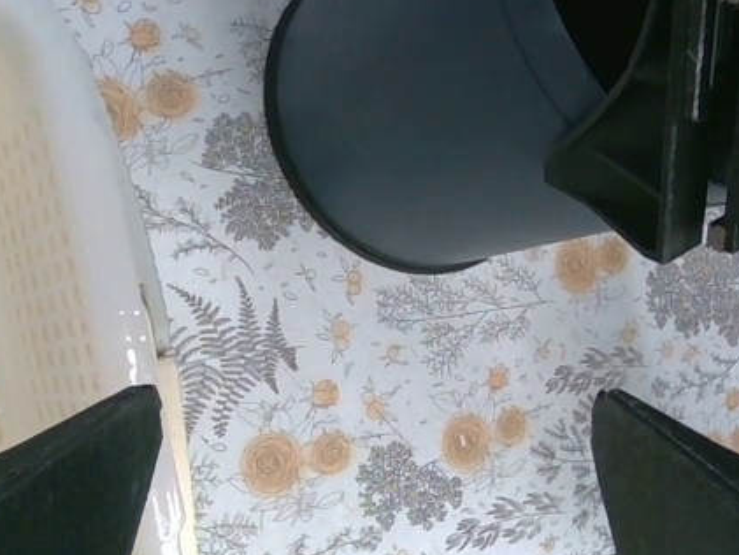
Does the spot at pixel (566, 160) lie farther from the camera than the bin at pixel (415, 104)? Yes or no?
no

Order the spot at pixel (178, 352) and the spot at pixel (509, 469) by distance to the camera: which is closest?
spot at pixel (178, 352)

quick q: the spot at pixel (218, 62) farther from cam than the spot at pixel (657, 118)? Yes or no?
yes

